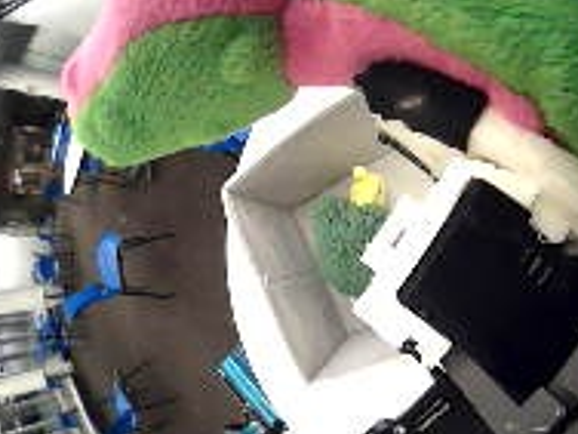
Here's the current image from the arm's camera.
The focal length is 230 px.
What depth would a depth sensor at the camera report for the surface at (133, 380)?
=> 219 centimeters
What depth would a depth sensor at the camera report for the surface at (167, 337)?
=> 186 centimeters
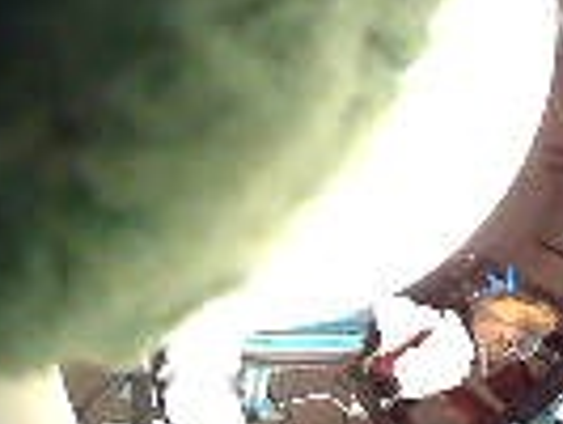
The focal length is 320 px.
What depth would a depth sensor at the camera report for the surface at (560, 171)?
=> 141 centimeters
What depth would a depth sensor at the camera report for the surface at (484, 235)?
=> 148 centimeters
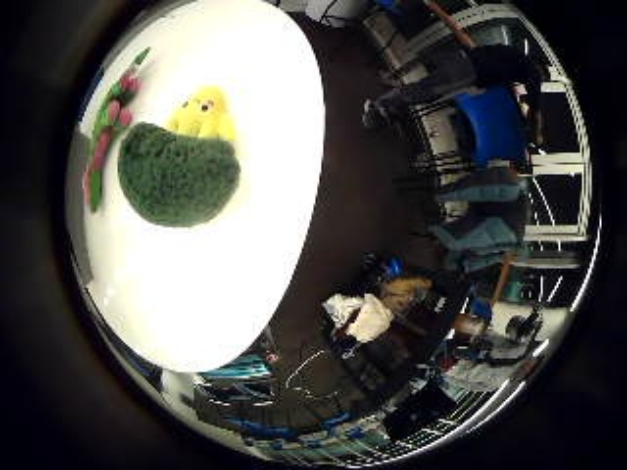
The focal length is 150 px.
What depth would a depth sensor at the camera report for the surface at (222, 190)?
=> 10 centimeters
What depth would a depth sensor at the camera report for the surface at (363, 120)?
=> 122 centimeters
